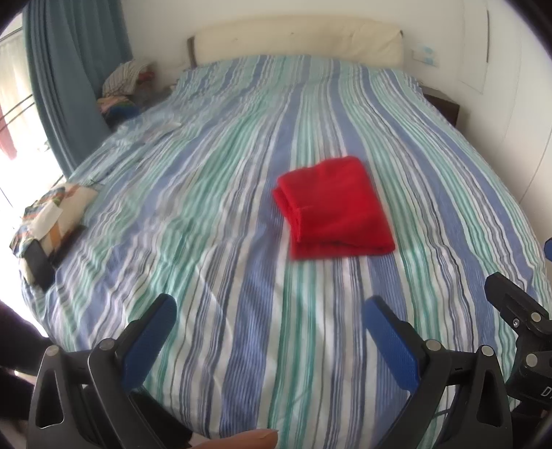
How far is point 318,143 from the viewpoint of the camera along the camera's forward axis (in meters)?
0.62

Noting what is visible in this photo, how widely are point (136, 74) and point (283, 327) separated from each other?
2316mm

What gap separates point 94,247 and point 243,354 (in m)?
0.44

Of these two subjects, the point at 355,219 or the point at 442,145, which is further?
the point at 442,145

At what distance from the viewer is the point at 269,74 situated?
4.096ft

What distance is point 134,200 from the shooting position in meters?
0.53

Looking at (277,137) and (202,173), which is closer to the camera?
(202,173)

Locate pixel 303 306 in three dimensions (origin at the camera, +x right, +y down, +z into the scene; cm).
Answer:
(4.1, 11.9, 31.3)

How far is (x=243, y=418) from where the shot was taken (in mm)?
205

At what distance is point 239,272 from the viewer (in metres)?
0.36

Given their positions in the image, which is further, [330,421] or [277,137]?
[277,137]

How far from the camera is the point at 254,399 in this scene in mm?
221

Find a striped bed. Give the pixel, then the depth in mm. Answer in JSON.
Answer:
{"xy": [235, 246], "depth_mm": 399}

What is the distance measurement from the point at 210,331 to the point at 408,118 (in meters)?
1.00

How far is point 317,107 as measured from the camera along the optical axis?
881 mm

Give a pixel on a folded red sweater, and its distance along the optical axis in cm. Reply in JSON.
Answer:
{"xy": [336, 206], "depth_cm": 40.5}

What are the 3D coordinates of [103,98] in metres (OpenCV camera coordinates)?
(-1.553, -1.174, 1.355)

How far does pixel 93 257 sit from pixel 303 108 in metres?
0.94

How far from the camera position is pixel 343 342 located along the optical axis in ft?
0.88
